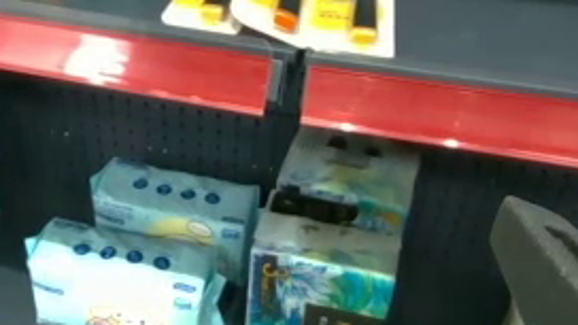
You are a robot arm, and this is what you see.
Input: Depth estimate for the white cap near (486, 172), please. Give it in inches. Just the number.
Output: no white cap in view
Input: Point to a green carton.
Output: (334, 270)
